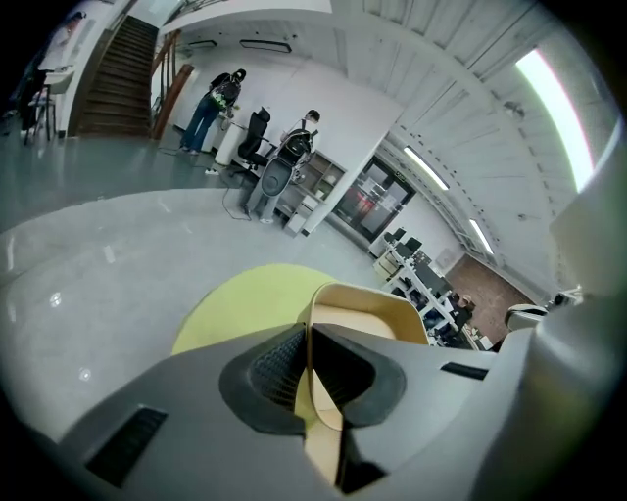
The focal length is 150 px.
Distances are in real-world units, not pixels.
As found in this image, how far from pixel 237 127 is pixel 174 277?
233.6 centimetres

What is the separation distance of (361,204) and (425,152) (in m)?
2.461

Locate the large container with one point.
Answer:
[368,314]

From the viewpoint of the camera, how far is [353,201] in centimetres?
451.7

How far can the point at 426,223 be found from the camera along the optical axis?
4.013 meters

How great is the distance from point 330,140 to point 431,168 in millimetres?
1923

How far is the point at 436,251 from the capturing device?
418.4 centimetres

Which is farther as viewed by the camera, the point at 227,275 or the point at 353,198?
the point at 353,198

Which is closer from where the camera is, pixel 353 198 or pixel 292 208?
pixel 292 208

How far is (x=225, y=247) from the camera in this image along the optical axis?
127.4cm

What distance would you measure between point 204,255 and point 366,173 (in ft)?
15.506

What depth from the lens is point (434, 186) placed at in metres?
2.939

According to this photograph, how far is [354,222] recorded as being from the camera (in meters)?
4.741

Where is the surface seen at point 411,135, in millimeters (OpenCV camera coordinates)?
(2003, -2298, 2112)

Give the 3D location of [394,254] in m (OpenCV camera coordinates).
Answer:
(2.017, 0.062, 3.260)

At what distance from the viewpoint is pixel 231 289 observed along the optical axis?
0.239 meters

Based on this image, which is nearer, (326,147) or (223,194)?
(223,194)

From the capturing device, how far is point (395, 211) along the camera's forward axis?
4.301 meters
